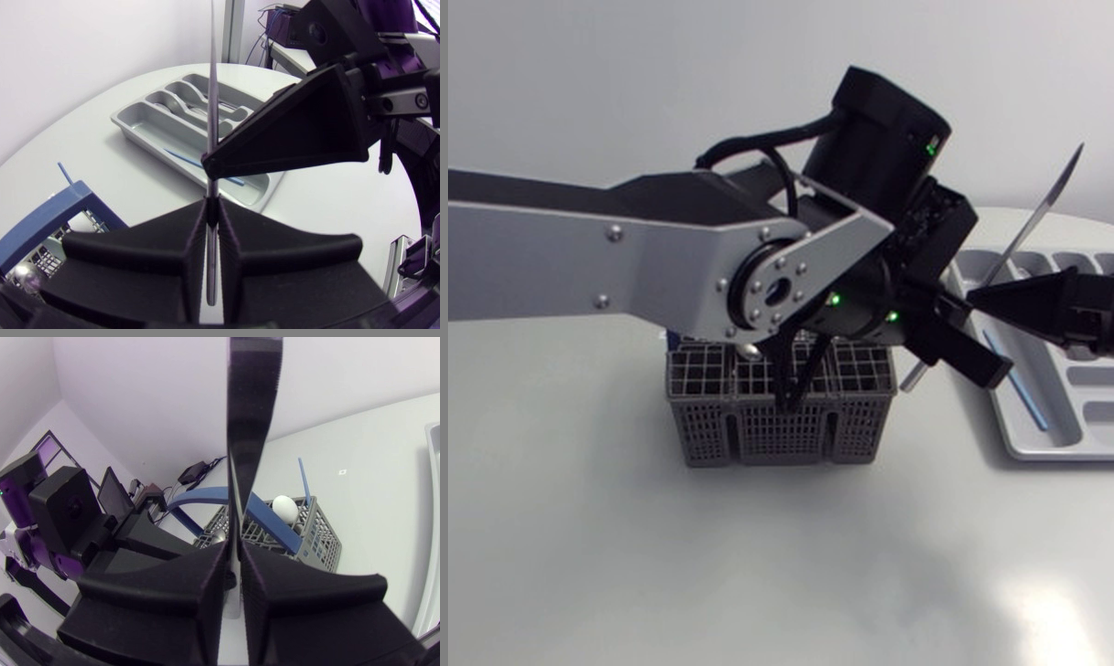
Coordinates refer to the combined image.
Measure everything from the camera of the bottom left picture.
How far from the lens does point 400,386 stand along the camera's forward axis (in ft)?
1.10

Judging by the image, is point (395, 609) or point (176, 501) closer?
point (395, 609)

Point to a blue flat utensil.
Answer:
(305, 481)

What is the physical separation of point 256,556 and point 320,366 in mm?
622

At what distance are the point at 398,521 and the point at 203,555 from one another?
311 mm

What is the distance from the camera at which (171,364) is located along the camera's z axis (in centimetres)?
74.9

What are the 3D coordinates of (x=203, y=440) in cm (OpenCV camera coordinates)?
(-9.1, -33.3, 110.8)

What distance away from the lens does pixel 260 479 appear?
0.65 m

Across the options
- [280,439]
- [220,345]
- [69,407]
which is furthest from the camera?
[69,407]

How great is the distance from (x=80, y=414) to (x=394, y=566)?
3.02 meters

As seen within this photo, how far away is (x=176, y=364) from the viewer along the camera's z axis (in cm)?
73.5

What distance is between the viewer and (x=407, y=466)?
10.22 inches

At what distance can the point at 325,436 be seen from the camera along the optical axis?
53.6cm

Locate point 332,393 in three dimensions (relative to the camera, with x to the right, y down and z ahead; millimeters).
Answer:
(337, -330, 503)

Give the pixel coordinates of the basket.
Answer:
(318, 534)

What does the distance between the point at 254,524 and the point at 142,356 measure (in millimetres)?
983

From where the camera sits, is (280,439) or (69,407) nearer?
(280,439)

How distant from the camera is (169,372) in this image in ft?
2.63

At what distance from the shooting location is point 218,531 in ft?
1.06
